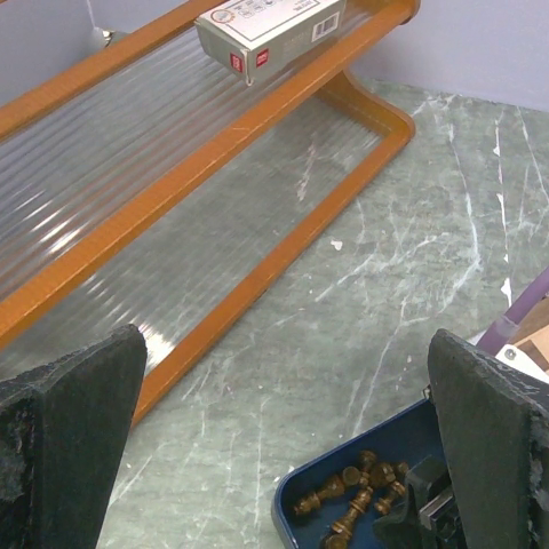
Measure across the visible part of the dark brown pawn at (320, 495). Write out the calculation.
Real span ~ 4.2 cm
Edges: (295, 513), (342, 481)
Span in pixels = sqrt((342 - 295)**2 + (513 - 481)**2) = 57 px
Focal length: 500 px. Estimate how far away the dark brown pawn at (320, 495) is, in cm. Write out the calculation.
Depth = focal length * real span / span in pixels = 500 * 4.2 / 57 = 36.8 cm
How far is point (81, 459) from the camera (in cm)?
10.7
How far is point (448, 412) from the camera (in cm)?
12.6
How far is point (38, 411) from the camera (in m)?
0.090
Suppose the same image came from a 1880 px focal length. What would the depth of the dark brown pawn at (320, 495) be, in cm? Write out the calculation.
Depth = focal length * real span / span in pixels = 1880 * 4.2 / 57 = 138.5 cm
